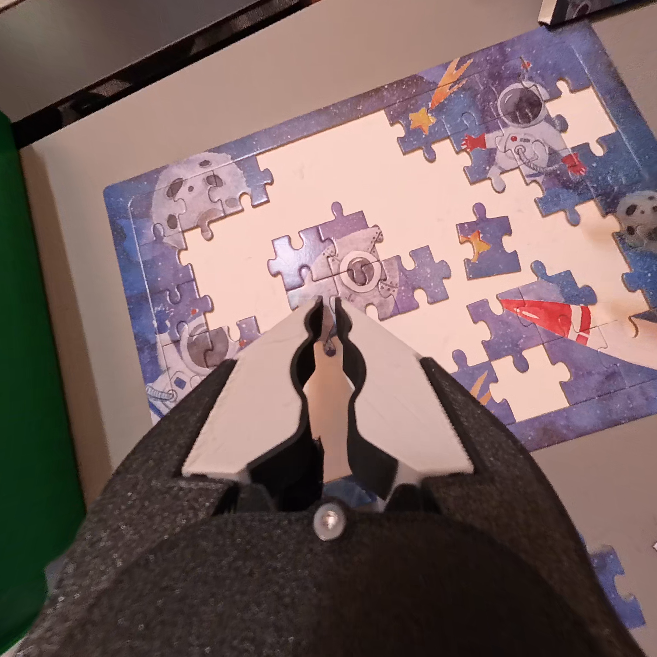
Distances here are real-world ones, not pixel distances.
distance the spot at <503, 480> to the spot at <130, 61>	0.301 meters
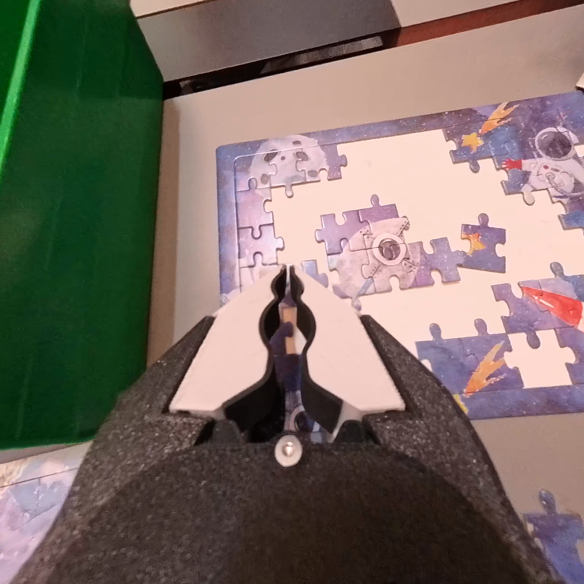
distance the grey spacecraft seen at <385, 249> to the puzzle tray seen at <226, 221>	0.118 meters
